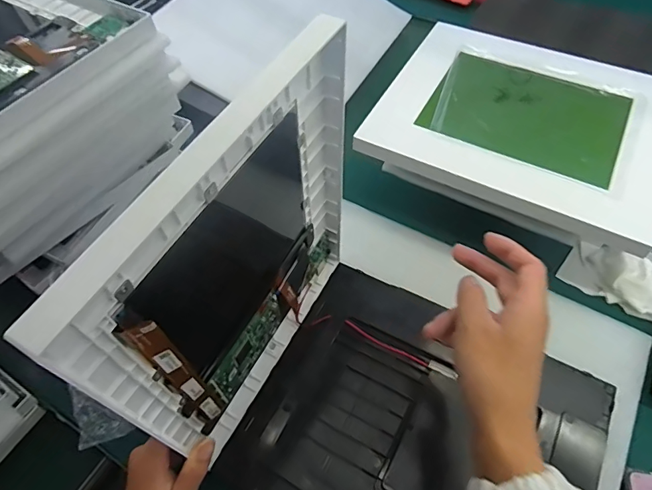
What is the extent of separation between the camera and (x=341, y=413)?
44.5 cm

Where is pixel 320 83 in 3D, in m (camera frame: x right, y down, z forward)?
(-0.004, -0.116, 0.328)

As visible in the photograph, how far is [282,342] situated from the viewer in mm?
491

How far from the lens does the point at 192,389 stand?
1.097ft

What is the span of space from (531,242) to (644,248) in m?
0.137

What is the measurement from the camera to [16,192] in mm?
417

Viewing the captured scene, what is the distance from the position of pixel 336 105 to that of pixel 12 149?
285 millimetres

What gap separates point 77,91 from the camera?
16.50 inches

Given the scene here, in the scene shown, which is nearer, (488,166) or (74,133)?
(74,133)

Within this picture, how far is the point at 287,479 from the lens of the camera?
0.416m

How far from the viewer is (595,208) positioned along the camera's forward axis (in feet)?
1.470

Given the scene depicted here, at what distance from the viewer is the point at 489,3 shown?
68.8cm

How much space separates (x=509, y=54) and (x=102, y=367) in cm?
57.0

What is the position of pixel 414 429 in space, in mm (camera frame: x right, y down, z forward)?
(80, 167, 429)

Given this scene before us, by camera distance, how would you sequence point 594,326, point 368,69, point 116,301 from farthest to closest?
1. point 368,69
2. point 594,326
3. point 116,301

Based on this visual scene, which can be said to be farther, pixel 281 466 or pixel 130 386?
pixel 281 466

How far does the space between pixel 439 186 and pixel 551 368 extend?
0.217 meters

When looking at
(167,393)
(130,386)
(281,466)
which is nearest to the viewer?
(130,386)

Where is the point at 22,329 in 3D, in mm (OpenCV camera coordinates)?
(-119, 33, 181)

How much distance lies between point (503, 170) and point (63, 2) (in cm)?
51.7

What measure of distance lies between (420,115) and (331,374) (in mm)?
298

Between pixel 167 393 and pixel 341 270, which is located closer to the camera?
pixel 167 393

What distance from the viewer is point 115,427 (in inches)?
17.94
